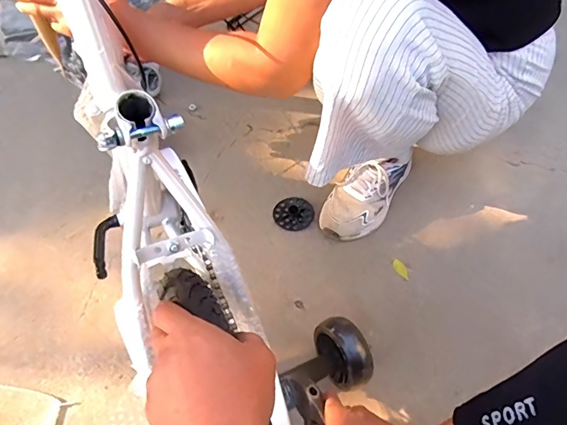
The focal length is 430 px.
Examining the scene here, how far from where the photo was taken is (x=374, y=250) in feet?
2.524

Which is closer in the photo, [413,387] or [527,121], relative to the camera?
[413,387]

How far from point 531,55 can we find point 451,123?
0.174 meters

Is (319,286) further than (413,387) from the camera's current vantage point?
Yes

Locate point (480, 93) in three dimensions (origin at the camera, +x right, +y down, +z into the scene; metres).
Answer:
(0.258, -0.155, 0.555)

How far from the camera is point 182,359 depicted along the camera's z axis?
307 mm

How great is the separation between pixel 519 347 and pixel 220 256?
20.98 inches

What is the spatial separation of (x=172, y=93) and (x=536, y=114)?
83.8 cm

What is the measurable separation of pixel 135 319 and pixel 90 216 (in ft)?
1.461

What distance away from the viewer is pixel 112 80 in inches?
19.98

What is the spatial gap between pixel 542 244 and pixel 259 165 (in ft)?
1.841

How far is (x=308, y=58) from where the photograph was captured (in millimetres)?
500

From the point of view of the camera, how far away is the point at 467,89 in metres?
0.522

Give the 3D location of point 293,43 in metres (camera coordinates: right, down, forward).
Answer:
(0.011, -0.193, 0.490)

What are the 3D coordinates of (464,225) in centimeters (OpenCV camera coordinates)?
(34.3, 2.5, 80.7)

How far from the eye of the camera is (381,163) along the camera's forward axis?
2.488 ft

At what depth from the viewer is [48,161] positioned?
0.846 metres

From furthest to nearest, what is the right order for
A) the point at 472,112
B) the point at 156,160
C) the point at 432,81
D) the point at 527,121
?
the point at 527,121, the point at 472,112, the point at 432,81, the point at 156,160

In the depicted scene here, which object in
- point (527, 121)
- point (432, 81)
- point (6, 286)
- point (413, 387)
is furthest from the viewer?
point (527, 121)

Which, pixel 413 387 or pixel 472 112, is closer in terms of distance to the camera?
pixel 472 112

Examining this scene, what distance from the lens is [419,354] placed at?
2.231ft

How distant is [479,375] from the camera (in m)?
0.656

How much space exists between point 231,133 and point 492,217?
1.823 feet
